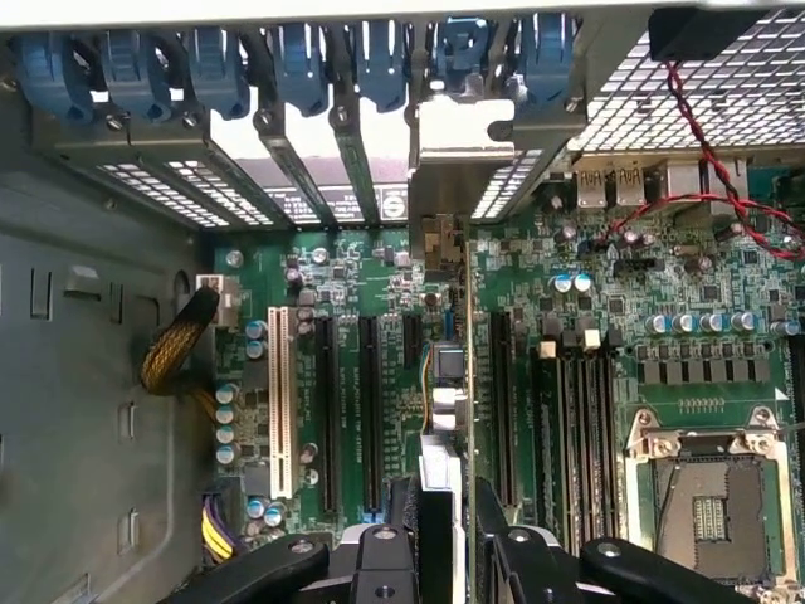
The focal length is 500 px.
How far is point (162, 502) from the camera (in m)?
0.20
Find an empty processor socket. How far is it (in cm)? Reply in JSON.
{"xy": [711, 502], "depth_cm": 22.9}
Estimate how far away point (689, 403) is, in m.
0.23
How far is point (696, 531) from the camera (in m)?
0.23
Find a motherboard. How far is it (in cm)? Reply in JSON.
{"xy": [379, 263], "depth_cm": 24.0}
